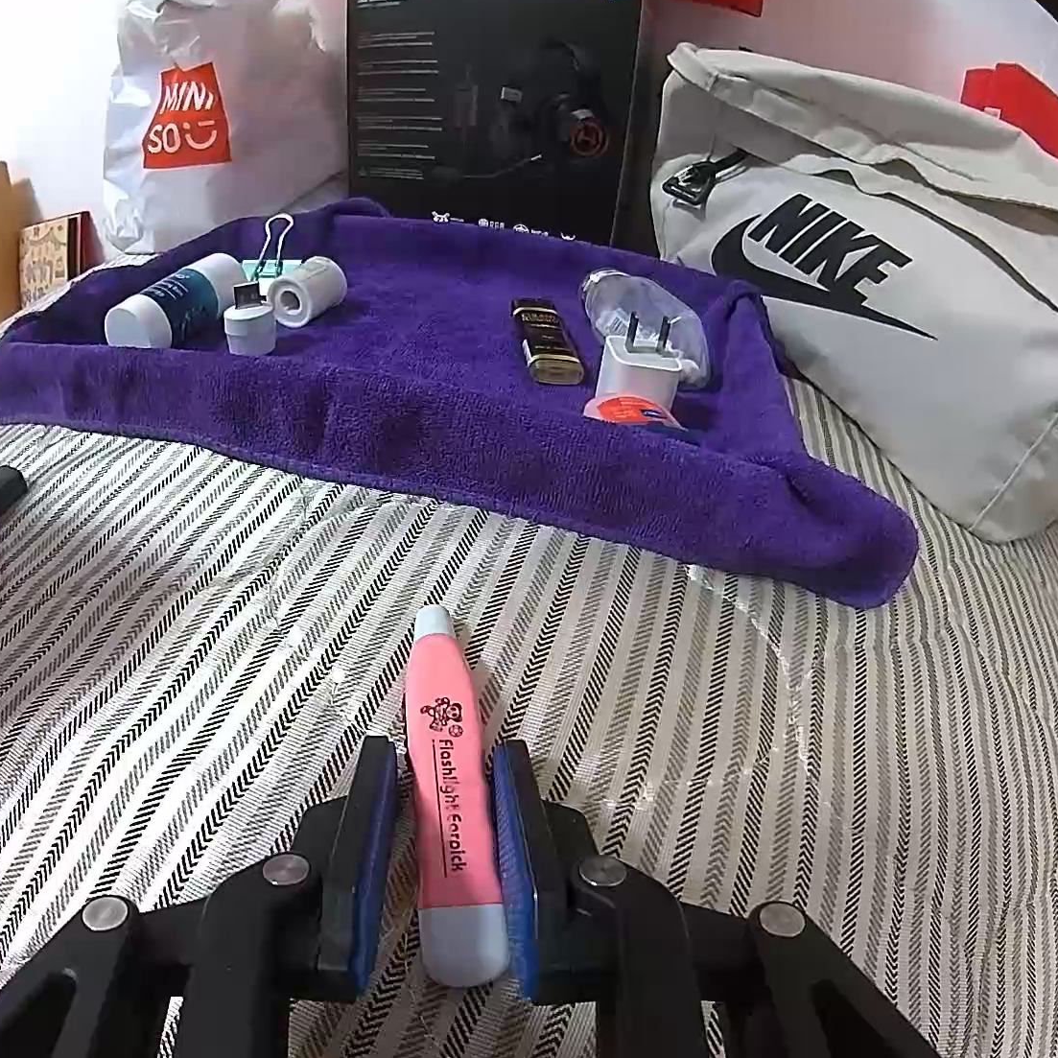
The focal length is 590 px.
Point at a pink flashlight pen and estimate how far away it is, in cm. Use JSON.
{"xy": [460, 915], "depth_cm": 9.8}
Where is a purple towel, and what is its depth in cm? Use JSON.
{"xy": [408, 387], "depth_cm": 16.0}
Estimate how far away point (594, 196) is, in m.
0.320
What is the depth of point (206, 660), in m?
0.143
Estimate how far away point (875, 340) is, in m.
0.199
